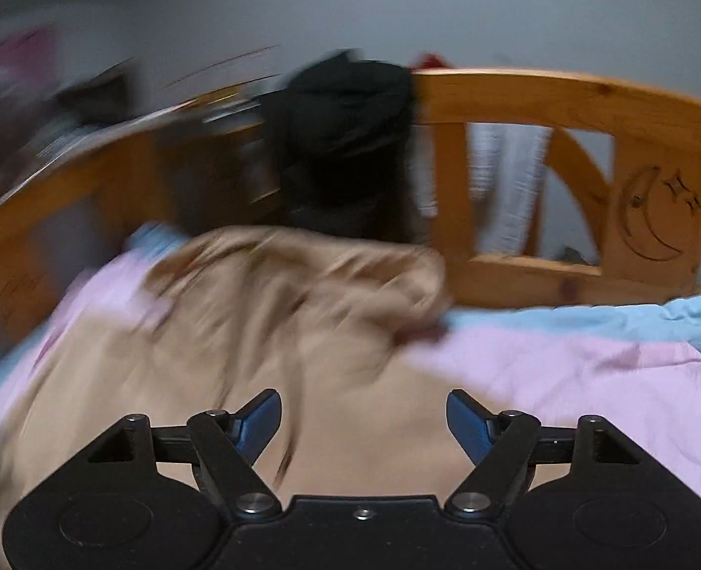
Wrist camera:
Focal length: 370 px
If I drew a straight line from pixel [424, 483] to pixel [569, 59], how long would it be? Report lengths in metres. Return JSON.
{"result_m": 2.007}
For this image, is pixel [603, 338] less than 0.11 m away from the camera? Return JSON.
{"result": false}
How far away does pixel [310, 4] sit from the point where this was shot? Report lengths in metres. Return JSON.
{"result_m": 1.802}
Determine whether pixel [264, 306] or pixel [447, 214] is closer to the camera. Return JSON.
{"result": "pixel [264, 306]"}
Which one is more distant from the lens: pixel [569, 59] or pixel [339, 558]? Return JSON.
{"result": "pixel [569, 59]"}
